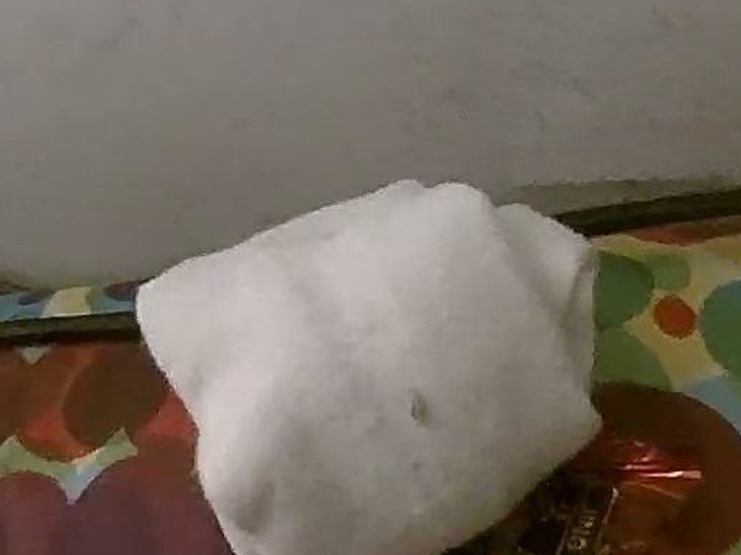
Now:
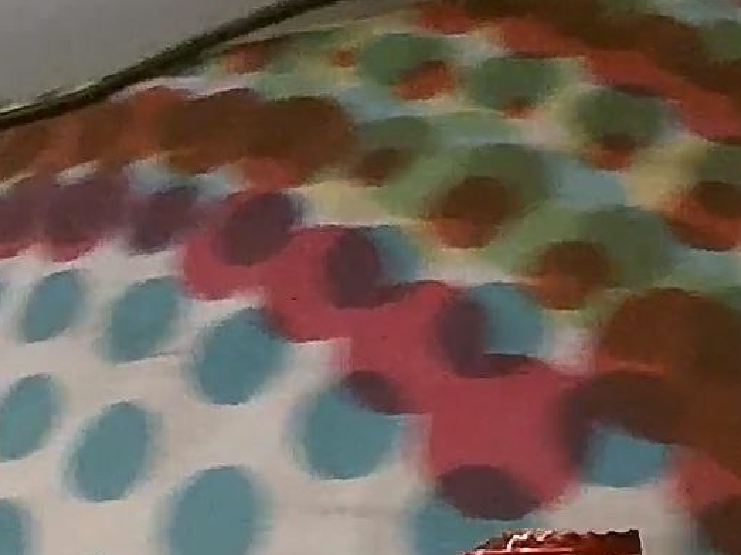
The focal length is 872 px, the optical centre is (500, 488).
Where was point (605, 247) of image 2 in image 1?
out of view
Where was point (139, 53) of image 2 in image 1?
hidden
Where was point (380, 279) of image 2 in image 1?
out of view
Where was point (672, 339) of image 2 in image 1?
out of view
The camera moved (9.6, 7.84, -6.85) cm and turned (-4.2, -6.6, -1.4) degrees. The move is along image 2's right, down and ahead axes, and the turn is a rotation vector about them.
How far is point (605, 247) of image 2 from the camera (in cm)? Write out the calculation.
Match in image 1: out of view, so can't triangulate
Depth by eye ≈ 17.5 cm
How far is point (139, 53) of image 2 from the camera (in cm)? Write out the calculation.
Match in image 1: hidden, so can't triangulate
Depth by eye ≈ 25.5 cm
